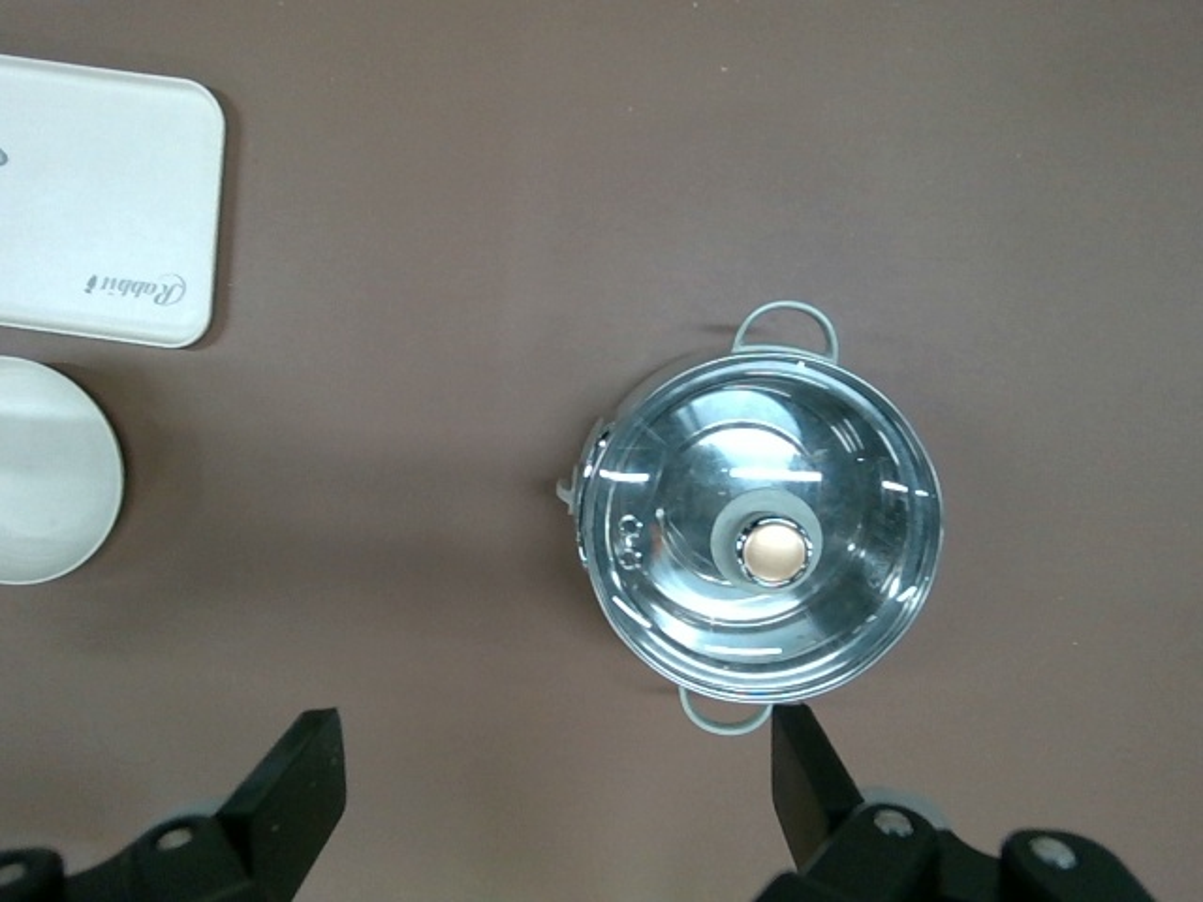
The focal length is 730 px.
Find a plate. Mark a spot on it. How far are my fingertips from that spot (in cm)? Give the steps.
Where the fingertips would meet: at (558, 718), depth ≈ 16.4 cm
Plate: at (61, 451), depth ≈ 63.5 cm
Forward = object depth − fingertip depth = 63.5 − 16.4 = 47.1 cm
Right of the fingertips ≈ -47.0 cm
Down from the fingertips ≈ -6.2 cm
Distance = √(forward² + right² + down²) = √(47.1² + (-47.0)² + (-6.2)²) = 66.8 cm
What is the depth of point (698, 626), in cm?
55.0
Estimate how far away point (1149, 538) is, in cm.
61.3
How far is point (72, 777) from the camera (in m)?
0.677
